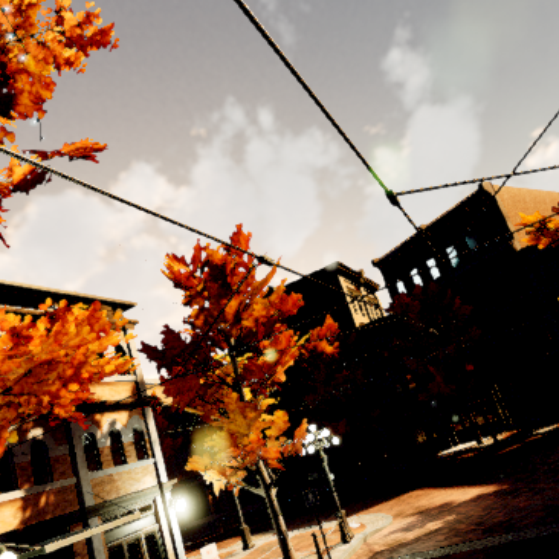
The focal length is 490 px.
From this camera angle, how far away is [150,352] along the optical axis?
15.1 metres

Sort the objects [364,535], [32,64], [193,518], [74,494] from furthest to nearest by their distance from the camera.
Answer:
[193,518]
[364,535]
[74,494]
[32,64]

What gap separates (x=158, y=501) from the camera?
1513 cm

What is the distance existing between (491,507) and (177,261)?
37.4ft

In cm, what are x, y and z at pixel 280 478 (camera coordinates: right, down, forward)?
(8, 1542, 3645)

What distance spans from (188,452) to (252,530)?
1690 centimetres

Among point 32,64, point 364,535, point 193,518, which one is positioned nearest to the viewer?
point 32,64

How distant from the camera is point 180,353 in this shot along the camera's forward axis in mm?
13896

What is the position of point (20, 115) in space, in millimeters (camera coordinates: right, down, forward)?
(-4470, -2792, 8871)

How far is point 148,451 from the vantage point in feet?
51.6

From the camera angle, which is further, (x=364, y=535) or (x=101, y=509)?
(x=364, y=535)

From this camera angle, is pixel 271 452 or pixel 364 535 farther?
pixel 364 535

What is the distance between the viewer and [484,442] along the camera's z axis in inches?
1085

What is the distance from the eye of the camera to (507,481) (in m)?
16.2

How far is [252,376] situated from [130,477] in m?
4.95

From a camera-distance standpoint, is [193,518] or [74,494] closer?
[74,494]

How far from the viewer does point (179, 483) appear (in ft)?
130

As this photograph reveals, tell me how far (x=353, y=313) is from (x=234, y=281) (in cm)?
2229

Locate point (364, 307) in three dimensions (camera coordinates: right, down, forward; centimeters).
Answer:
(718, 255, 4085)

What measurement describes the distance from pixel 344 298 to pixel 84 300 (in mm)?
23223

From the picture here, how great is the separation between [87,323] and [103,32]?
599 cm

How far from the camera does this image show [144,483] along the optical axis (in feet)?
49.2

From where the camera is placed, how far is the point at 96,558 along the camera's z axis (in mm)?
12374
